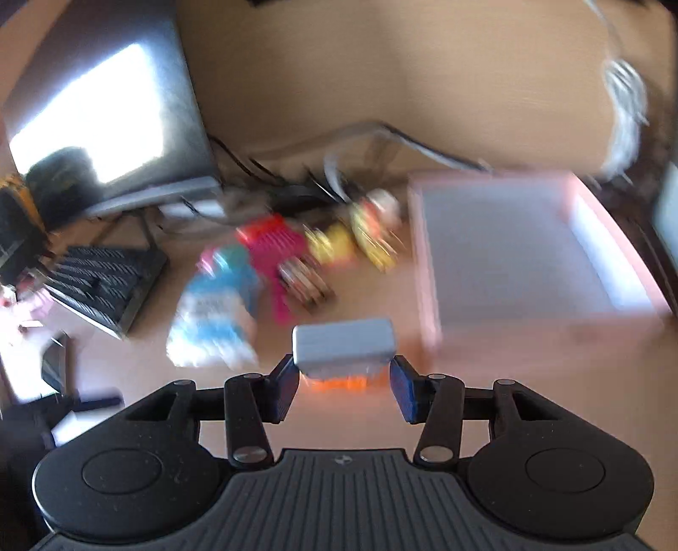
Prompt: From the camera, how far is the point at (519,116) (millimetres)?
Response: About 298 mm from the camera.

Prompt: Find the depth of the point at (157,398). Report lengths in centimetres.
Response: Roughly 7.4 cm from the viewpoint.

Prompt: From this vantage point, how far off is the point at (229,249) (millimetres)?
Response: Approximately 348 mm.

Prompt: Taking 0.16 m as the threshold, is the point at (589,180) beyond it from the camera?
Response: Yes.

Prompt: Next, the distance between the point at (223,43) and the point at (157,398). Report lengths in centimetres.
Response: Estimated: 47.1 cm.

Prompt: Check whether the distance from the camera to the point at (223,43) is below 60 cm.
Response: Yes.

